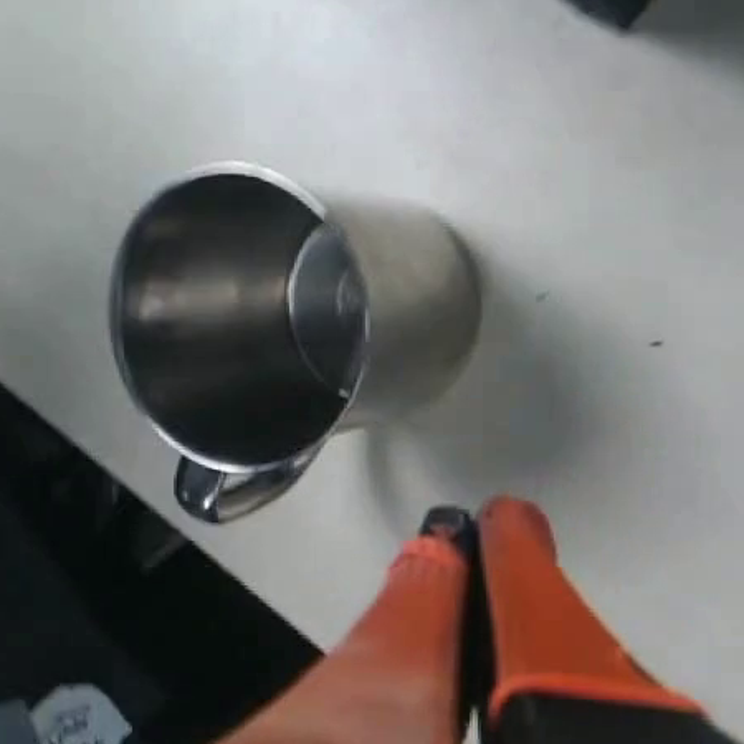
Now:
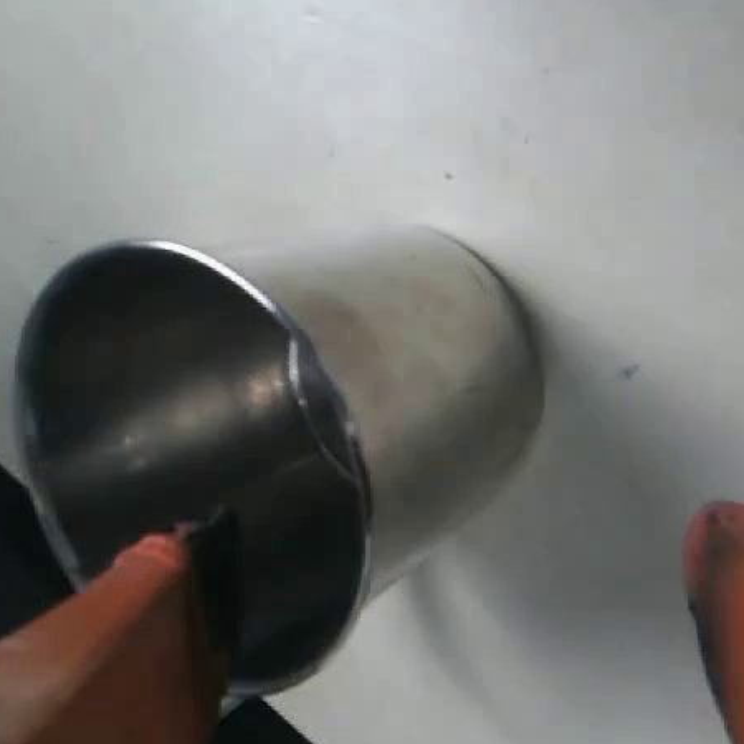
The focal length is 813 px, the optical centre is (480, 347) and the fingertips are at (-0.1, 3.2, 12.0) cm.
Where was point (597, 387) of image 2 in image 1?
[520, 309]
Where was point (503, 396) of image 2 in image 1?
[454, 309]
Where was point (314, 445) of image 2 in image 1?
[294, 345]
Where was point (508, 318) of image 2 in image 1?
[459, 260]
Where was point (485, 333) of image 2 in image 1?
[445, 267]
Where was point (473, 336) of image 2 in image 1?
[439, 267]
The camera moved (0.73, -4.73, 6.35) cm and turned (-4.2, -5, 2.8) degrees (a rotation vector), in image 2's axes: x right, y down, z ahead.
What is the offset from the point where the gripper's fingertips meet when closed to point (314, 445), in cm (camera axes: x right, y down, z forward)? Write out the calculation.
Same point in image 1: (294, 345)
Lens distortion: small
Corrected for the turn = (294, 345) rotated by (4.2, 5, -2.8) degrees = (366, 293)
Shift in y = 293 - 445 = -152 px
Pixels from centre = 293 - 347 = -54 px
Depth = (focal length * move down - pixels from centre * move ahead) / shift = (813 * (-4.73) - (-54) * 6.35) / (-152) = (-3845.49 - (-342.9)) / (-152) = -3502.59 / (-152) = 23.0 cm
Right of the camera = (x - centre x) * depth / focal length = (314 - 480) * 23.0 / 813 = -4.7 cm
Down from the camera = (y - centre y) * depth / focal length = (445 - 347) * 23.0 / 813 = 2.8 cm
Offset = (right, down, depth) - fingertips = (-4.7, 2.8, 23.0) - (-0.1, 3.2, 12.0) = (-4.6, -0.4, 11.0) cm
Between the fingers? no
